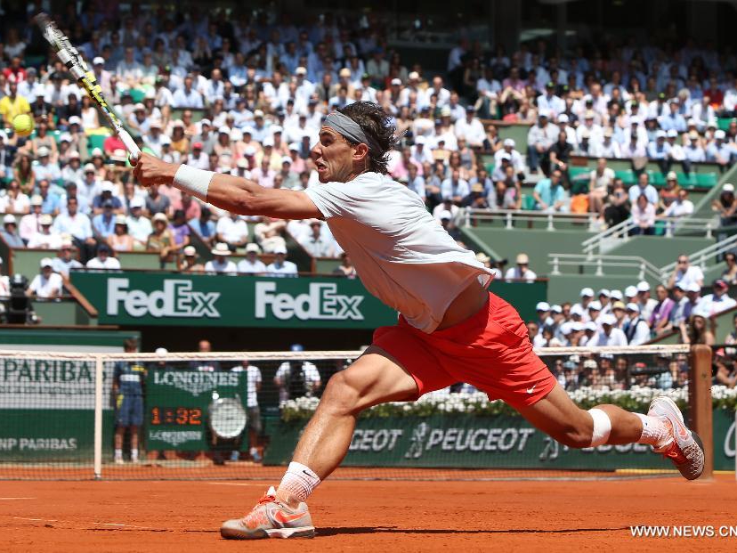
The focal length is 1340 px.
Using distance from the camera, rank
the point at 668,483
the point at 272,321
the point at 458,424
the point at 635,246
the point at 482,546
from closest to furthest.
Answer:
1. the point at 482,546
2. the point at 668,483
3. the point at 458,424
4. the point at 272,321
5. the point at 635,246

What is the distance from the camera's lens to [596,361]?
16.5m

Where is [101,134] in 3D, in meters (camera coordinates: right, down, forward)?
(-4.60, -2.45, 23.10)

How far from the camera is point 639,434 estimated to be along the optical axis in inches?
297

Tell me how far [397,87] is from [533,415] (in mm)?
19883

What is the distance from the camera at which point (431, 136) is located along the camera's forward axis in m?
25.6

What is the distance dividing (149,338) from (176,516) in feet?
40.7

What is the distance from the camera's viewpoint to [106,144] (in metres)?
19.9

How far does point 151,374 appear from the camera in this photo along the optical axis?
16.8 metres

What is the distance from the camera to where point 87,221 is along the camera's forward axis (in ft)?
66.8

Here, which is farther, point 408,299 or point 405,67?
point 405,67

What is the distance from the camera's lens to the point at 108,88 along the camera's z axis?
79.0 feet

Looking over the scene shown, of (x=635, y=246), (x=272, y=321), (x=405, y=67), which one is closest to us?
(x=272, y=321)

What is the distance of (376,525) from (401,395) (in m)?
1.18

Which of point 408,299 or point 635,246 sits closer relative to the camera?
point 408,299

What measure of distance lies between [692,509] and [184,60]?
19.0 metres

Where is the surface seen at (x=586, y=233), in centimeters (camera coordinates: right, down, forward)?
(391, -77, 2413)

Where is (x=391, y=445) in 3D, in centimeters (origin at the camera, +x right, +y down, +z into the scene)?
(29, 214, 1703)

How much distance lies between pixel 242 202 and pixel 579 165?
809 inches

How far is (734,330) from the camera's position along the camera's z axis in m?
19.7

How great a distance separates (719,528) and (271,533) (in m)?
2.53

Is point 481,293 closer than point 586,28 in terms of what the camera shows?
Yes

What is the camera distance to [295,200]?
634cm
